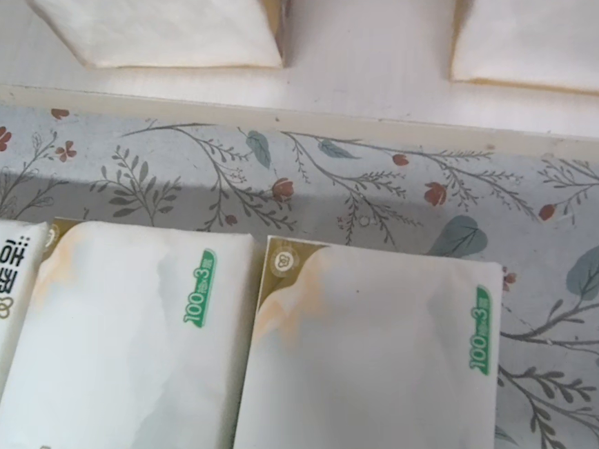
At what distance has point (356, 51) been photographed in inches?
7.28

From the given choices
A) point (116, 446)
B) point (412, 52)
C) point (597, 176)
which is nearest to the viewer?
point (116, 446)

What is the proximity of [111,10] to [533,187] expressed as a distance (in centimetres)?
19.7

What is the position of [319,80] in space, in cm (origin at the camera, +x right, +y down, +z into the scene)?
(0.8, -5.3, 18.3)

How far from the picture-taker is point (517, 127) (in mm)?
165

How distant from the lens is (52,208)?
0.263m

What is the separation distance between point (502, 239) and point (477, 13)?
11.3 cm

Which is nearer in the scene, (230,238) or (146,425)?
(146,425)

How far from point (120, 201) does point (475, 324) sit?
0.634ft

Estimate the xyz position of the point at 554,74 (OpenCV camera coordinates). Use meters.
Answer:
(0.087, -0.048, 0.155)

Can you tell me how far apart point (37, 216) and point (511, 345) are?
0.830ft

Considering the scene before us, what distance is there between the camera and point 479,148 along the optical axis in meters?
0.176

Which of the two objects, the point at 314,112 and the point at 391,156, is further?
the point at 391,156

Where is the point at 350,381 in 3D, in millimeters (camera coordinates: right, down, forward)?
(17, 49, 153)

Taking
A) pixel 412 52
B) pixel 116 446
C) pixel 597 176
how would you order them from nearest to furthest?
pixel 116 446 < pixel 412 52 < pixel 597 176

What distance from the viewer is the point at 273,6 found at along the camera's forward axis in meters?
0.166

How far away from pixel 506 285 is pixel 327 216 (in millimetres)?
91

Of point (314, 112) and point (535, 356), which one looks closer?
point (314, 112)

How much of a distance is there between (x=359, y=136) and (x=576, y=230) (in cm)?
11.7

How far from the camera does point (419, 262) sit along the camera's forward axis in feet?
0.545

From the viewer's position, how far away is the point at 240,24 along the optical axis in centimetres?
16.4

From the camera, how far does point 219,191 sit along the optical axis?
0.822ft

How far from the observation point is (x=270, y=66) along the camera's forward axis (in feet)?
0.598
